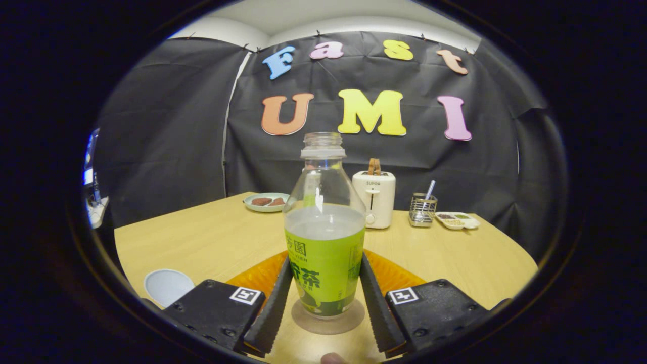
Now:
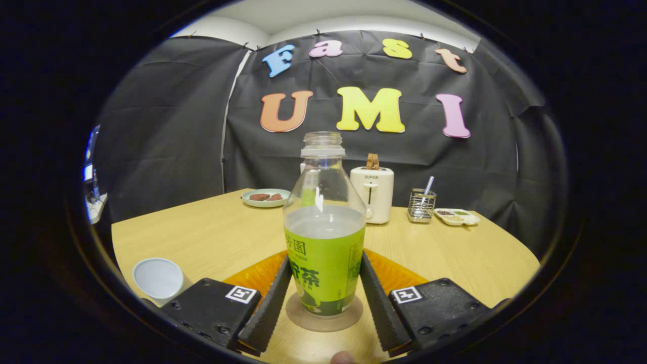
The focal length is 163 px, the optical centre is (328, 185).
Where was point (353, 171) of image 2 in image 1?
[354, 176]
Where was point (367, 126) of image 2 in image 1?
[368, 129]
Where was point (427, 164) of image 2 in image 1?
[428, 167]
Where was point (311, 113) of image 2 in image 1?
[312, 116]
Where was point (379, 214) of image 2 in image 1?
[381, 219]
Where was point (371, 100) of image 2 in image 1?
[372, 102]
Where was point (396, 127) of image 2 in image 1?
[397, 130]
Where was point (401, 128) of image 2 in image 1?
[403, 131]
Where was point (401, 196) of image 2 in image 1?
[402, 200]
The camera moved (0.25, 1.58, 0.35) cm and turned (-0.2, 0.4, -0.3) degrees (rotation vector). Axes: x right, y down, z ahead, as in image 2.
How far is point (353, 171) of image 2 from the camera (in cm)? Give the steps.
Match in image 1: (354, 176)
Lens distortion: small
Corrected for the turn = (354, 176) rotated by (0.2, -0.4, 0.3) degrees = (353, 176)
Disparity in y = 176 - 171 = 5 px, too small to triangulate
Depth ≈ 43.0 cm
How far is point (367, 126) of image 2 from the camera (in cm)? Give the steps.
Match in image 1: (368, 129)
Lens distortion: too large to triangulate
Depth ≈ 67.4 cm
